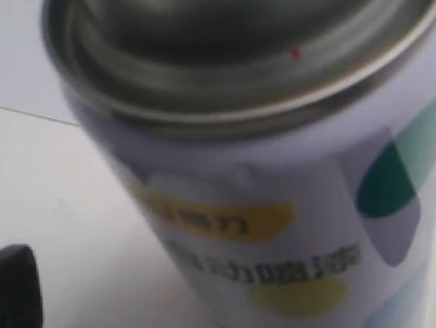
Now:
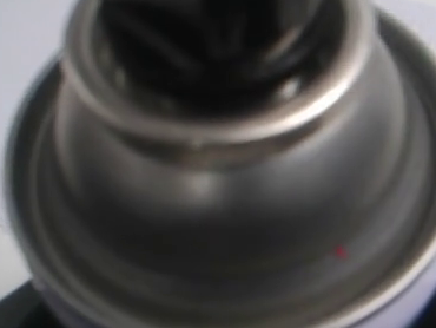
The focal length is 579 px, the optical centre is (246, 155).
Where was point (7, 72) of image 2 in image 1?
out of view
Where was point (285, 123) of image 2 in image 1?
out of view
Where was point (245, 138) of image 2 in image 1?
out of view
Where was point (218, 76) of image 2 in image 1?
out of view
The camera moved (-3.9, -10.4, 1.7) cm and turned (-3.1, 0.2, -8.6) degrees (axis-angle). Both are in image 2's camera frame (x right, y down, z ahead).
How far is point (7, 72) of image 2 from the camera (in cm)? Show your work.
Same point in image 1: out of view, so can't triangulate
Depth by eye: about 32.6 cm
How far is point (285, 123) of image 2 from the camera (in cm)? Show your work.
Same point in image 1: out of view, so can't triangulate
Depth by eye: about 7.1 cm
